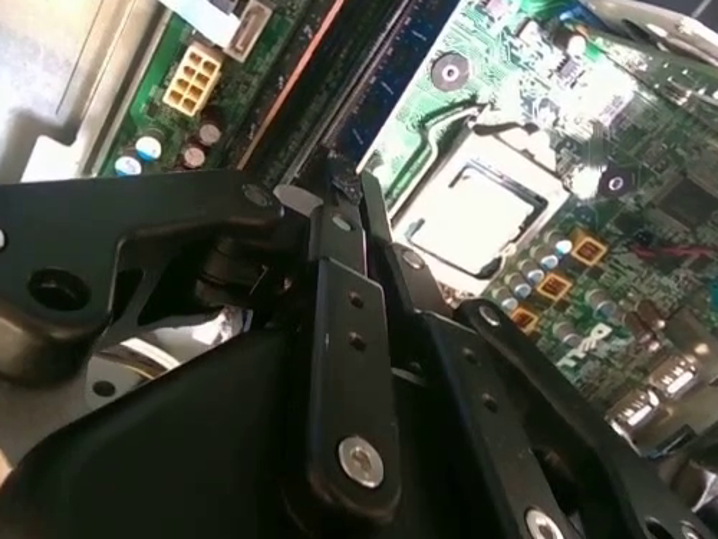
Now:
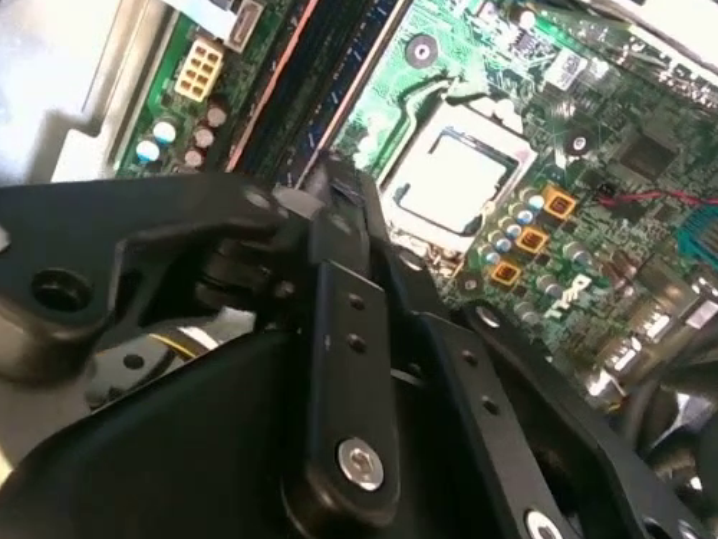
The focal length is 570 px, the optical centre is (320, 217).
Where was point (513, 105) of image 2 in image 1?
[548, 139]
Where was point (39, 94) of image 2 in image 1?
[6, 91]
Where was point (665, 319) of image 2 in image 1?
[688, 376]
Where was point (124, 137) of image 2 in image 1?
[102, 147]
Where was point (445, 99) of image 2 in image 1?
[473, 128]
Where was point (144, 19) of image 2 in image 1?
[131, 14]
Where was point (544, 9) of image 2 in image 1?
[599, 35]
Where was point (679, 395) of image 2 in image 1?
[709, 474]
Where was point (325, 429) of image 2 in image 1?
on the gripper
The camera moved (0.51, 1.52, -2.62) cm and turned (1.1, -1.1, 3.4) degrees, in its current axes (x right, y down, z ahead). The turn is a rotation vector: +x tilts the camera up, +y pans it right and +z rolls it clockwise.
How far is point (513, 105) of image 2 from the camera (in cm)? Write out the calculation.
Same point in image 1: (548, 139)
Lens distortion: small
Without the rotation = (548, 139) rotated by (-1.1, 1.1, -3.4) degrees = (555, 136)
Disparity in x = 555 − 513 = 42 px
Pixels from centre = 555 − 320 = 235 px
Depth = (focal length × move right − pixels from centre × move ahead) / disparity = (570 × 0.51 − 235 × (-2.62)) / 42 = (290.7 − (-615.7)) / 42 = 906.4 / 42 = 21.6 cm
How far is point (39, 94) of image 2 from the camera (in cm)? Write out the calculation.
Same point in image 1: (6, 91)
Lens distortion: small
Without the rotation = (6, 91) rotated by (-1.1, 1.1, -3.4) degrees = (15, 122)
Disparity in y = 122 − 94 = 28 px
Pixels from centre = 122 − 217 = -95 px
Depth = (focal length × move down − pixels from centre × move ahead) / disparity = (570 × 1.52 − (-95) × (-2.62)) / 28 = (866.4 − 248.9) / 28 = 617.5 / 28 = 22.1 cm
